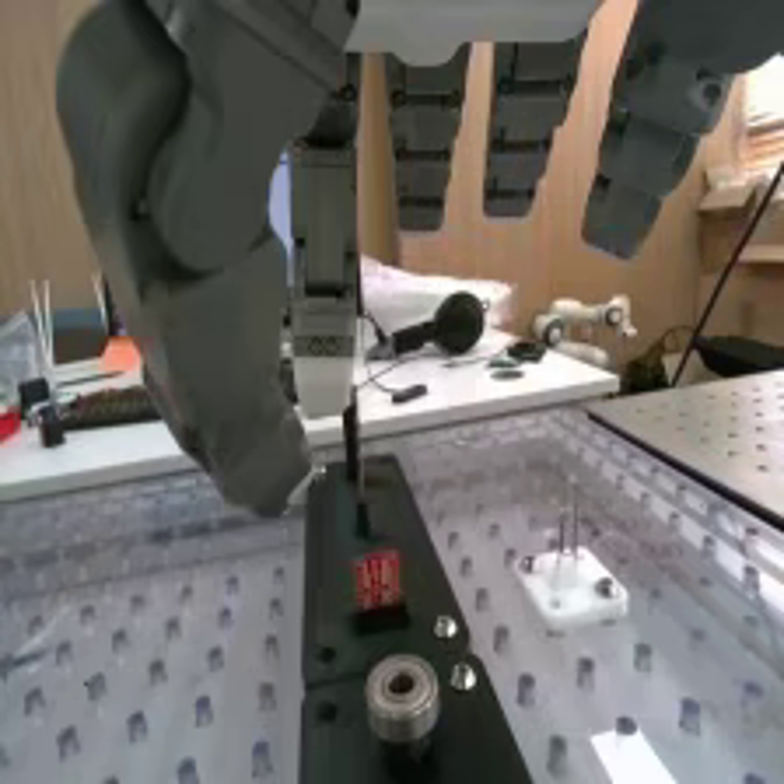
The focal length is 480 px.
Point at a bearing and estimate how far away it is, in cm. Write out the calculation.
Pixel: (404, 701)
Opposite edges: (369, 700), (439, 700)
Span in the image = 439 - 369 = 70 px
Physical span ~ 2.2 cm
Depth = focal length * physical span / span in the image = 480 * 2.2 / 70 = 15.1 cm
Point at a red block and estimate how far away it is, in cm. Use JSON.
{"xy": [379, 582], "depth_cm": 20.8}
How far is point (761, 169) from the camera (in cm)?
279.8
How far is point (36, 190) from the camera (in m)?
2.395
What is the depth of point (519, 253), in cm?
272.5
